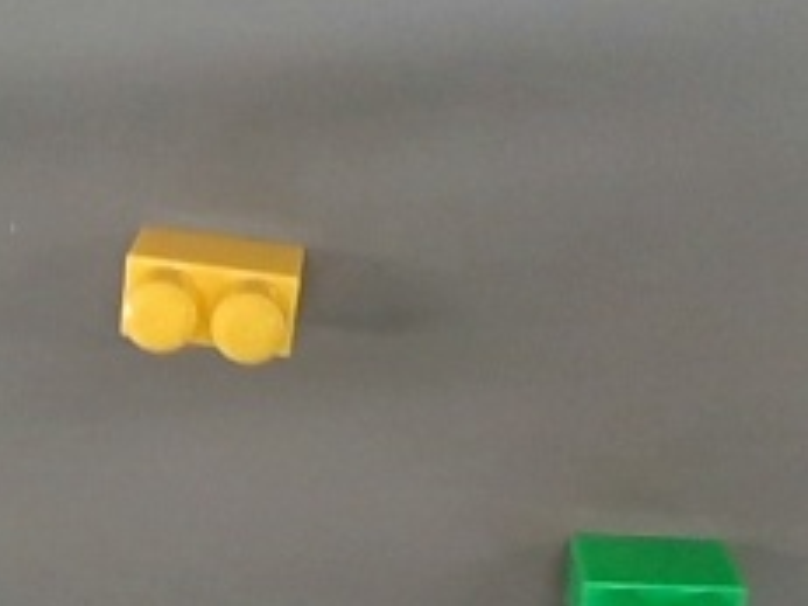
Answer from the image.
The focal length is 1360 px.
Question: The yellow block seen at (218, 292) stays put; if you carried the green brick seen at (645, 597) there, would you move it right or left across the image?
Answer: left

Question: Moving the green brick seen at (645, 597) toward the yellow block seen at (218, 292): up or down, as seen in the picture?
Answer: up

